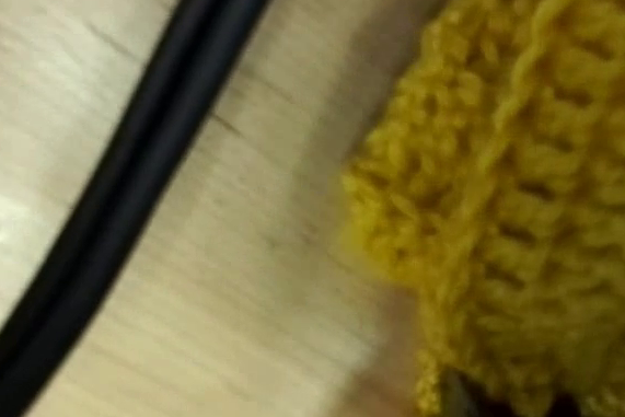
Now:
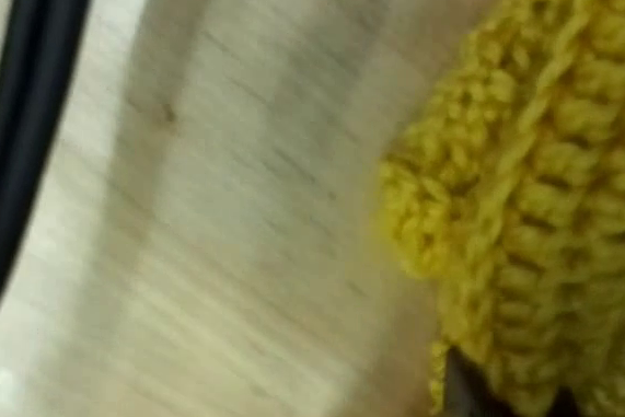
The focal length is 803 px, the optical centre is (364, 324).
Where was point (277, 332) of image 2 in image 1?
out of view
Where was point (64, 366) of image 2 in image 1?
out of view
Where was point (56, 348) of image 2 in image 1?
out of view
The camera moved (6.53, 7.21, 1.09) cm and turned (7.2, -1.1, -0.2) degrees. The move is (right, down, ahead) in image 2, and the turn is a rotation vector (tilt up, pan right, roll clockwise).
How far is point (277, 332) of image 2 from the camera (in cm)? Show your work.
Same point in image 1: out of view, so can't triangulate
Depth by eye ≈ 18.2 cm
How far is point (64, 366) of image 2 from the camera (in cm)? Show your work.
Same point in image 1: out of view, so can't triangulate
Depth by eye ≈ 18.0 cm
